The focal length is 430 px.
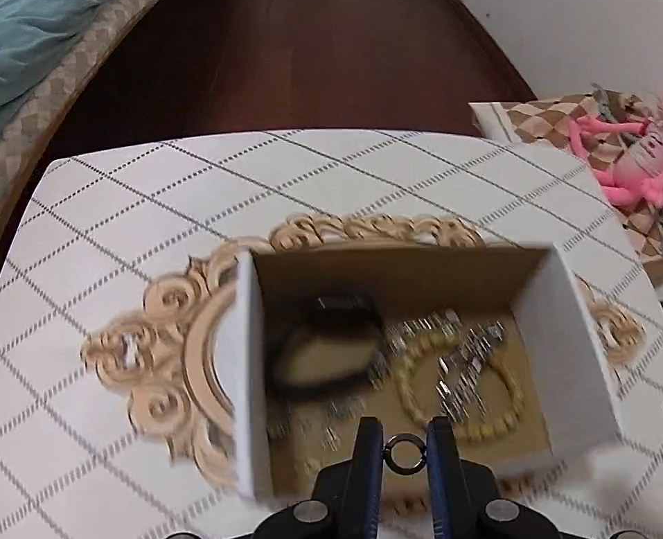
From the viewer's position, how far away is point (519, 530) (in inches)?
2.29

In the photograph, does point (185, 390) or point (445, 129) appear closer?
point (185, 390)

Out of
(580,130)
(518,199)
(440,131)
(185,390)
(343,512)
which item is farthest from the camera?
(440,131)

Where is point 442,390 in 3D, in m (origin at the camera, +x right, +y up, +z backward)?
(0.066, -0.073, -0.243)

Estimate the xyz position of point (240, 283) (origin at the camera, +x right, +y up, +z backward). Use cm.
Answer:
(-4.4, -0.6, -20.1)

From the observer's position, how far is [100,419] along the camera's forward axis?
227 millimetres

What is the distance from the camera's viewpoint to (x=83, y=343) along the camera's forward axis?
0.255 m

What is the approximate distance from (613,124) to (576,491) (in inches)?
30.54

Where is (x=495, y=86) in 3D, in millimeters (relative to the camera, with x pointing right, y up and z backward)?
(550, 667, -1329)

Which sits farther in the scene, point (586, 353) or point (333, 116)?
point (333, 116)

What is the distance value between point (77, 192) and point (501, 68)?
1.472 meters

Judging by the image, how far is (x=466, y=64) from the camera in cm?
140.2

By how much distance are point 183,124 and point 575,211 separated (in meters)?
1.050

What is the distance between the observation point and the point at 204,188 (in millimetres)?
336

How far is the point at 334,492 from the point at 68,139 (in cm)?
134.9

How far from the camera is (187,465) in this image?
0.216m

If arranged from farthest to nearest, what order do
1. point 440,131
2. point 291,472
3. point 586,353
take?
point 440,131 > point 291,472 > point 586,353

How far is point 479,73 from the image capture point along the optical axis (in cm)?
137.6

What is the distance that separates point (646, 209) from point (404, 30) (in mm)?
1265

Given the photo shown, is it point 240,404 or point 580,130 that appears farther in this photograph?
point 580,130

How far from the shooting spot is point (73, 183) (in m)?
0.341

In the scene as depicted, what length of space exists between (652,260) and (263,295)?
703 mm

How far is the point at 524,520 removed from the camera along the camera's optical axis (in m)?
0.061
